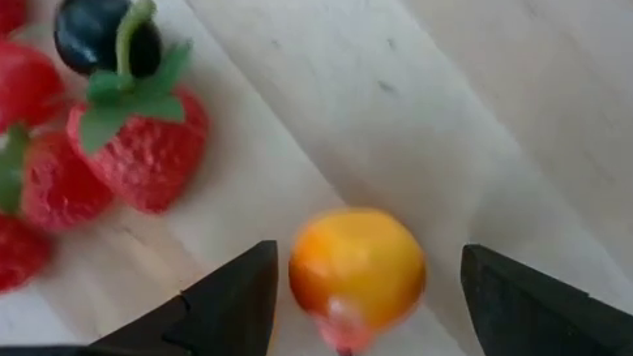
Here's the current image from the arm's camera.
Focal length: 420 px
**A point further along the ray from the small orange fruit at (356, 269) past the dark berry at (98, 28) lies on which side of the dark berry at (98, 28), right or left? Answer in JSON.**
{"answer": "left"}

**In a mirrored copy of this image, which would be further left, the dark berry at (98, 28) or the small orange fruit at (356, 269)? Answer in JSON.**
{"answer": "the small orange fruit"}

